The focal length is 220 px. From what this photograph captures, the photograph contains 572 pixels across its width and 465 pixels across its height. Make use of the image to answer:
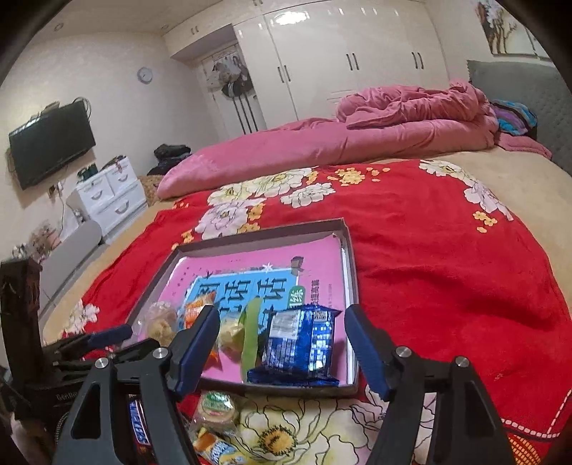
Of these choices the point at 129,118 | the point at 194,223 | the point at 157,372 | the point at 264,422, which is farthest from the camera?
the point at 129,118

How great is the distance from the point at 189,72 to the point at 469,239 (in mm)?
3760

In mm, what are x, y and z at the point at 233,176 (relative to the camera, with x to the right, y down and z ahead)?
(-156, -232, 652)

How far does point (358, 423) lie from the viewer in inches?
4.78

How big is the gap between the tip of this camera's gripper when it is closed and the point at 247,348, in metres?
0.069

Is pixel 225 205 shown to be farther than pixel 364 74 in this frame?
No

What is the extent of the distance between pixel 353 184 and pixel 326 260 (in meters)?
0.231

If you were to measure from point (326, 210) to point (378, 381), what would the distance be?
1.054 ft

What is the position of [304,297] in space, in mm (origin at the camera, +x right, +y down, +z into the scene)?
(24, 54, 247)

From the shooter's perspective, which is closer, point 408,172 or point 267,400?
point 267,400

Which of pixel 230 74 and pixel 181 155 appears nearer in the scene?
pixel 181 155

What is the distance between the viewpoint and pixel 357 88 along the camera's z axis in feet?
6.121

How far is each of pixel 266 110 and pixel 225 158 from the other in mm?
2085

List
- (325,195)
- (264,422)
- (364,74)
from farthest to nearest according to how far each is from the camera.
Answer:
(364,74) > (325,195) > (264,422)

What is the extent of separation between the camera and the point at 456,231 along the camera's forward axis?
0.760 ft

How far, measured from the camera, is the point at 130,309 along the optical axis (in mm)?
309

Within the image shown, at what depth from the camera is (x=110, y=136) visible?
4.499ft

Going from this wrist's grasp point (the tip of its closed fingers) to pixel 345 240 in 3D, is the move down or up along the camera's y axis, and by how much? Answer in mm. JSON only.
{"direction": "up", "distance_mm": 50}

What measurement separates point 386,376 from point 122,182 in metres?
1.853

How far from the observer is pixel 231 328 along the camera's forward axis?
20.0 centimetres

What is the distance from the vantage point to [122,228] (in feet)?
4.233

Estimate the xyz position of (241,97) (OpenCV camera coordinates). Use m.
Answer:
(-0.639, -2.303, 2.669)

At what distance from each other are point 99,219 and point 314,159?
56.89 inches

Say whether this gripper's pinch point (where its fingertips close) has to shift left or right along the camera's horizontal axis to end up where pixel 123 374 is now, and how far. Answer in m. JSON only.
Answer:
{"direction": "left", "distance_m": 0.065}

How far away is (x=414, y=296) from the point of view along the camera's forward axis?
0.641 ft

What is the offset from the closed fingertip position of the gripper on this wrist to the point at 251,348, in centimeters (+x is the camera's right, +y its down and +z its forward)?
(-2.8, 4.5, 3.9)

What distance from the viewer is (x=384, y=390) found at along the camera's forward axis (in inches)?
2.41
